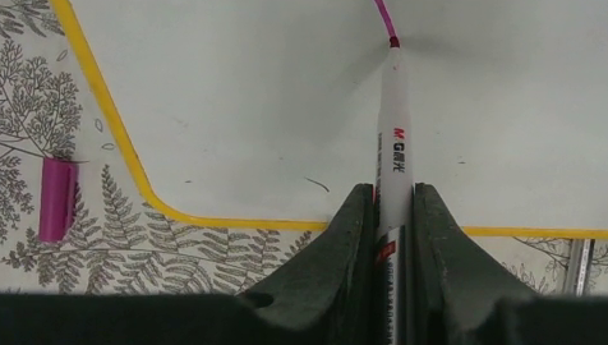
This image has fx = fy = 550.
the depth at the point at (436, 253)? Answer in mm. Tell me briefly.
Roughly 95 millimeters.
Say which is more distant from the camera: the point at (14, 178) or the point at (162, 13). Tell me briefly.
The point at (14, 178) lies farther out.
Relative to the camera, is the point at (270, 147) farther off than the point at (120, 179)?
no
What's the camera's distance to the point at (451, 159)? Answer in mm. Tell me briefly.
Approximately 218 millimeters.
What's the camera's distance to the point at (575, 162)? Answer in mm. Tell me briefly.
Close to 210 millimeters.
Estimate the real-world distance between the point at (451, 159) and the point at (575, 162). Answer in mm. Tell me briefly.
Just about 51 millimeters.
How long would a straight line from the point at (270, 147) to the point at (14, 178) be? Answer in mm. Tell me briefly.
Straight line: 158 millimeters.
